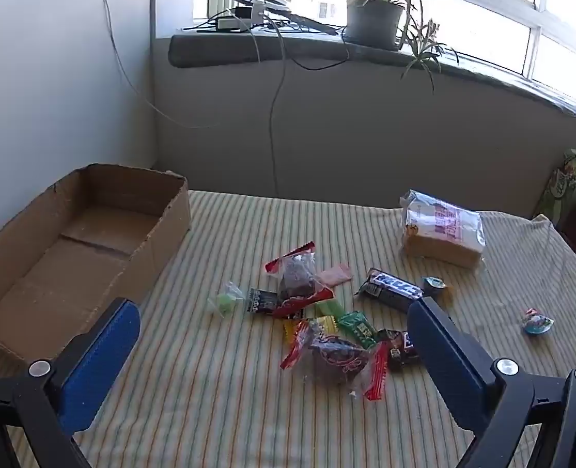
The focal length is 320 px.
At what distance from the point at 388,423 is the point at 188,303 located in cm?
20.6

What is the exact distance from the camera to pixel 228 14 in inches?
26.55

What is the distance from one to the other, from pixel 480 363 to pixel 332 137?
69.4 centimetres

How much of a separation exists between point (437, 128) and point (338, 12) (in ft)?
2.75

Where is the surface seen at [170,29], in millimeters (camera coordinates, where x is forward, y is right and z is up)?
(641, -294, 513)

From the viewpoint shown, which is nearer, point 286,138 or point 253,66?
point 253,66

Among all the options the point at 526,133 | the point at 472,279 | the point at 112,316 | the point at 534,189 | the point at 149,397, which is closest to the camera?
the point at 112,316

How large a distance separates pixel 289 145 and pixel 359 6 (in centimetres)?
37.2

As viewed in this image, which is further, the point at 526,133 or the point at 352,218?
the point at 526,133

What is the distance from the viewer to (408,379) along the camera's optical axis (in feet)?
0.78

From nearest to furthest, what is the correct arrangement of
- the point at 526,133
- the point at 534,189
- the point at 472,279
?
the point at 472,279
the point at 526,133
the point at 534,189

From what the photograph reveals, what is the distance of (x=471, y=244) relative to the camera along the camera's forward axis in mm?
336

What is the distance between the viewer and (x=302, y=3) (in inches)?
44.07

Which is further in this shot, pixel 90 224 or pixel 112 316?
pixel 90 224

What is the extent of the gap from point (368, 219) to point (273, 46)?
440mm

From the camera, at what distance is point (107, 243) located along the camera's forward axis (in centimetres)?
32.6

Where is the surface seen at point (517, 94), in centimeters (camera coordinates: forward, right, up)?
(61.5, 61.1, 34.8)

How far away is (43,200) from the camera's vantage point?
0.29 m

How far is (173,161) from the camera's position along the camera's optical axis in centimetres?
77.4

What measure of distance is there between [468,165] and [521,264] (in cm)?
47.9

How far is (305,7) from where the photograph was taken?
112.8cm

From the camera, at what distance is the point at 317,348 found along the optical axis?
23.5cm

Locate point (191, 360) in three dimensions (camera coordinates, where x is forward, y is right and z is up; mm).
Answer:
(239, -78, -106)
